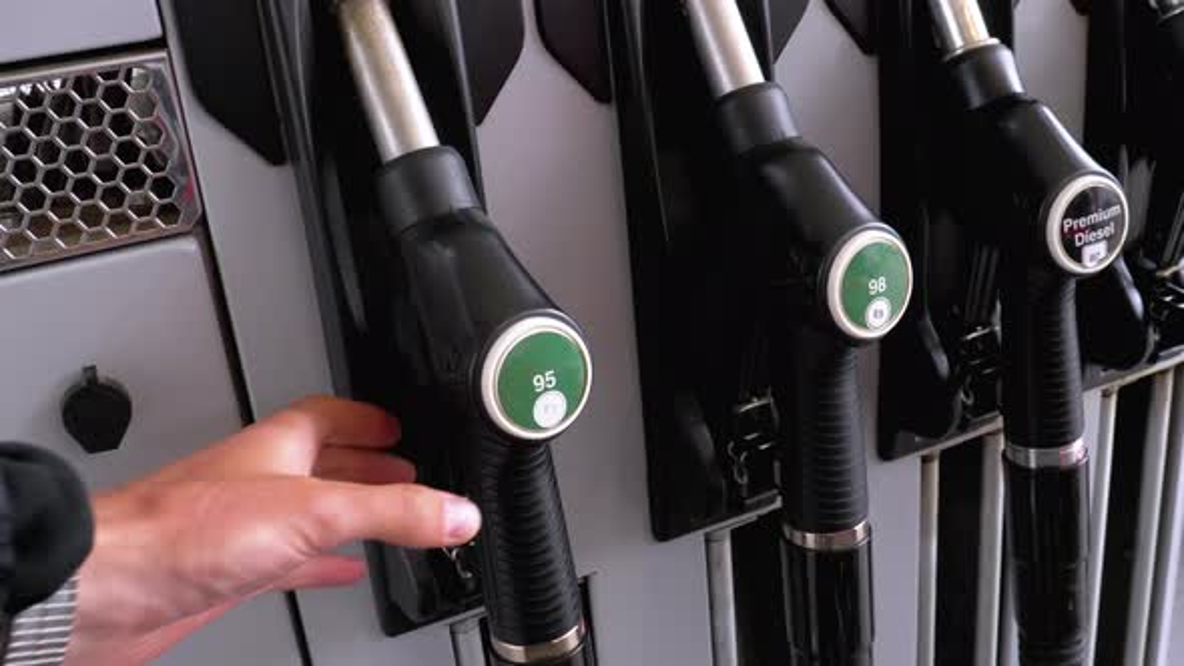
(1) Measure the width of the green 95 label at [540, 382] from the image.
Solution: 6.0cm.
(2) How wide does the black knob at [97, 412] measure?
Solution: 3.9cm.
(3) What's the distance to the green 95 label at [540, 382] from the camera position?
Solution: 96.8cm.
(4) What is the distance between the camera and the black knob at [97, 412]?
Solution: 105.0cm.
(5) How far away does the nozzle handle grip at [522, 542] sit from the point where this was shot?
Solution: 102.0cm.
